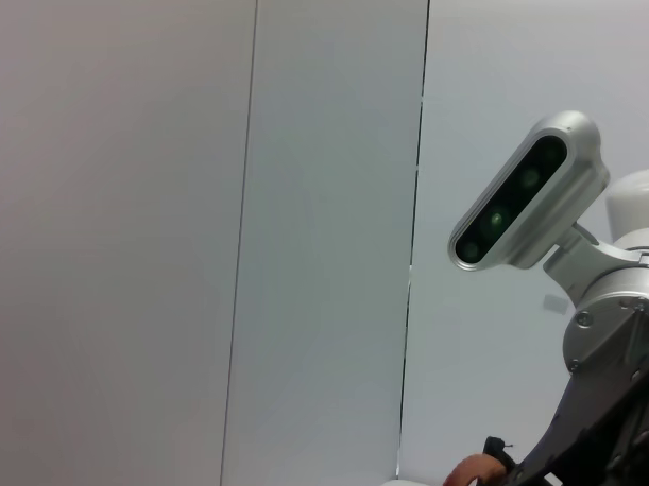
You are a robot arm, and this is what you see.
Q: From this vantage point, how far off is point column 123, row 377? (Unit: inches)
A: 18.0
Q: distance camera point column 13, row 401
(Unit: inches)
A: 15.1
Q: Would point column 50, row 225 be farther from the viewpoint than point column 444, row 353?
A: no
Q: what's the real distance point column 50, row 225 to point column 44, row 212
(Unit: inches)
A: 0.4
